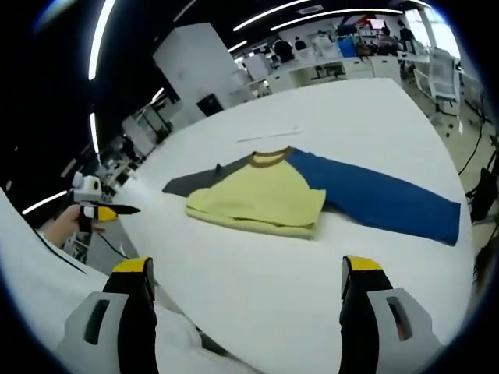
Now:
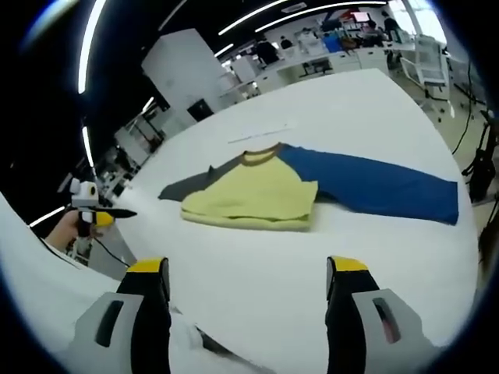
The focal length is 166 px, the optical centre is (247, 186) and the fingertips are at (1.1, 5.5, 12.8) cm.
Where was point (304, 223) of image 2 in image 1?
[309, 231]
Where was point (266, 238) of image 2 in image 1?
[270, 243]
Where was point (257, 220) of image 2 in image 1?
[262, 223]
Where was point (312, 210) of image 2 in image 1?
[318, 218]
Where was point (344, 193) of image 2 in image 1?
[351, 204]
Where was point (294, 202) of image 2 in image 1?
[300, 209]
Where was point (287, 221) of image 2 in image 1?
[292, 228]
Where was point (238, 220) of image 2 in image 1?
[243, 222]
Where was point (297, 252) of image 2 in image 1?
[300, 259]
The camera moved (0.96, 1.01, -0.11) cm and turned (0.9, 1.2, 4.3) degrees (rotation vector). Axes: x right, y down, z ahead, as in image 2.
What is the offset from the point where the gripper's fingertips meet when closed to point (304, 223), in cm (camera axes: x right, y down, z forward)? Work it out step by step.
In image 1: (309, 231)
Lens distortion: small
With the camera's turn undone = (309, 231) rotated by (-0.9, -1.2, -4.3) degrees = (309, 229)
Parallax in y = 229 - 223 = 6 px, too small to triangulate
Depth by eye ≈ 24.8 cm
Right of the camera ≈ 9.1 cm
Down from the camera ≈ 5.8 cm
Offset = (right, down, depth) - fingertips = (9.1, 5.8, 24.8) - (1.1, 5.5, 12.8) = (8.0, 0.3, 12.0) cm
Between the fingers? no
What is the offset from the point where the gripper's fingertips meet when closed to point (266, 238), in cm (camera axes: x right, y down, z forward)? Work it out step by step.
In image 1: (270, 243)
Lens distortion: small
With the camera's turn undone = (270, 243) rotated by (-0.9, -1.2, -4.3) degrees = (271, 244)
Parallax in y = 244 - 238 = 6 px, too small to triangulate
Depth by eye ≈ 27.7 cm
Right of the camera ≈ 3.3 cm
Down from the camera ≈ 9.0 cm
Offset = (right, down, depth) - fingertips = (3.3, 9.0, 27.7) - (1.1, 5.5, 12.8) = (2.2, 3.5, 14.9) cm
Between the fingers? no
